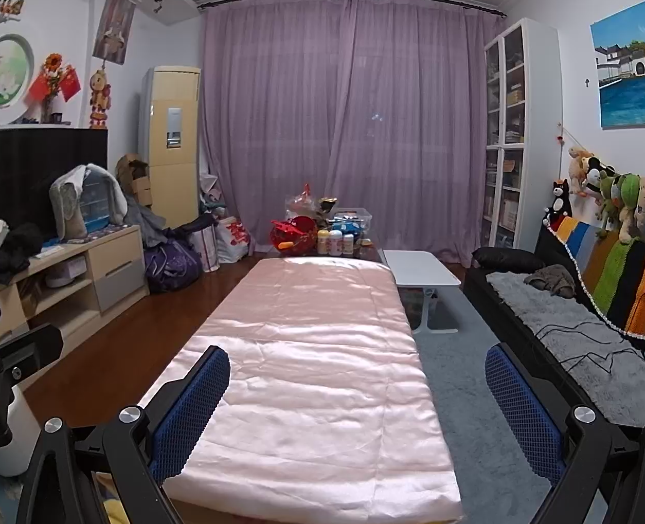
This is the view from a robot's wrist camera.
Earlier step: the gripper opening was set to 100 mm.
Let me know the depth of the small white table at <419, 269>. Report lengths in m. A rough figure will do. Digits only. 1.6
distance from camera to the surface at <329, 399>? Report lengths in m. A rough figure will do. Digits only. 0.5
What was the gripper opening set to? 100 mm
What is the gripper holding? Nothing
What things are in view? A pink-covered surface, purple curtains, a sofa, stuffed toys, a tall glass-fronted cabinet, a small white table, bottles, bags, a low wooden cabinet and wall pictures.
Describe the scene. A room with a pink satin-covered surface in the middle and sheer purple curtains across the back. A low wooden cabinet and bags are on the left, while a sofa with a grey cover, stuffed toys and a tall glass-fronted cabinet are on the right. Two black gripper fingers with blue textured pads reach in from the bottom.
